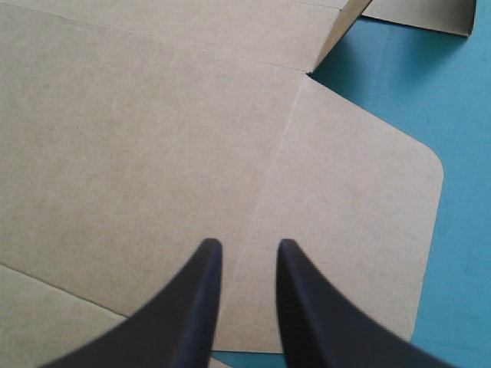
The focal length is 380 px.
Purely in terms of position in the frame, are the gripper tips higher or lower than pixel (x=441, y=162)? The gripper tips are lower in the frame.
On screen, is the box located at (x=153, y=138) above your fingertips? Yes.
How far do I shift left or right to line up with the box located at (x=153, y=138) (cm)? 6.6 centimetres left, roughly.
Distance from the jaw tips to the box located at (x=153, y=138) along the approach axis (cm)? Something like 15.4 centimetres.
